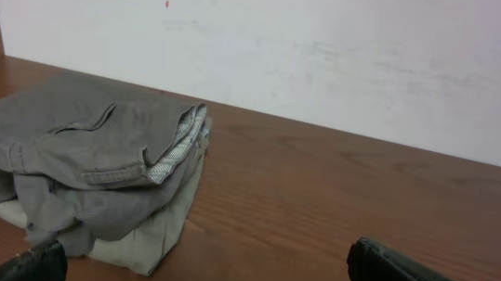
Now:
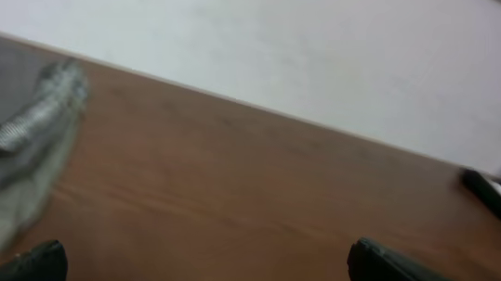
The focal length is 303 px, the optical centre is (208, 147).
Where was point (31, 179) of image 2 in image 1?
[170, 210]
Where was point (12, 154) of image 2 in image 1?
[160, 188]
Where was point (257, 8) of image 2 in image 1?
[378, 39]
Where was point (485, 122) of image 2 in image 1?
out of view
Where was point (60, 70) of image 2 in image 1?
[194, 115]
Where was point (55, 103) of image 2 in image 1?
[190, 143]
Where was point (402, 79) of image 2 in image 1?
out of view
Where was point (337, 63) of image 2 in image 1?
[486, 88]
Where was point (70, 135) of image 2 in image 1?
[199, 171]
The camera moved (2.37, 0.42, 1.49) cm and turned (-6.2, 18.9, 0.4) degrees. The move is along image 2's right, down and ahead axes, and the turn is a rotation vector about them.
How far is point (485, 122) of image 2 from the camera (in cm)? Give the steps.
In image 1: out of view, so can't triangulate
Depth: about 75.9 cm
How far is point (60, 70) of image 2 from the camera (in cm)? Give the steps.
In image 1: (194, 115)
Lens distortion: small
Corrected for the turn = (194, 115) rotated by (6.2, -18.9, -0.4) degrees = (87, 78)
Disparity in x = 87 - 60 = 27 px
Pixels from centre = 87 - 208 = -121 px
Depth = (focal length * move right - pixels from centre * move ahead) / disparity = (303 * 2.37 - (-121) * 1.49) / 27 = (718.11 - (-180.29)) / 27 = 898.4 / 27 = 33.3 cm
